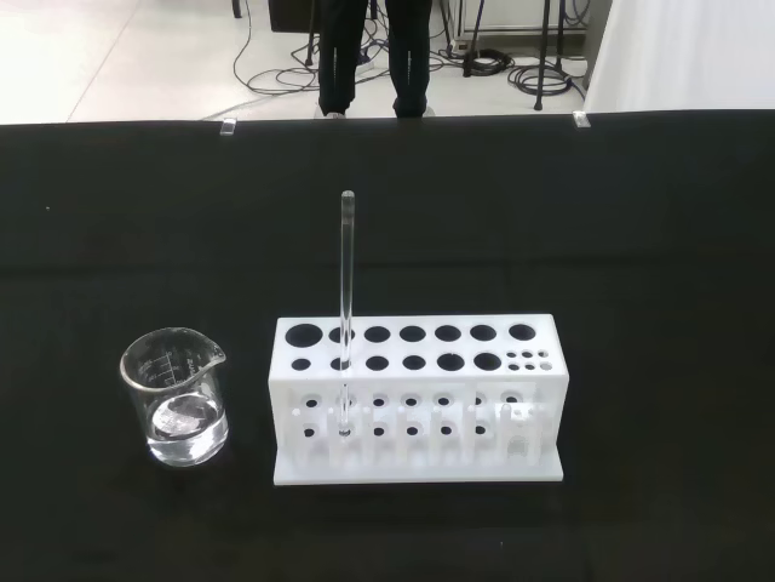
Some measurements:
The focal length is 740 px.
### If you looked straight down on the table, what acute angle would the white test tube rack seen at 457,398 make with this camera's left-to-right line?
1°

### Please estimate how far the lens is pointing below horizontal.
40°

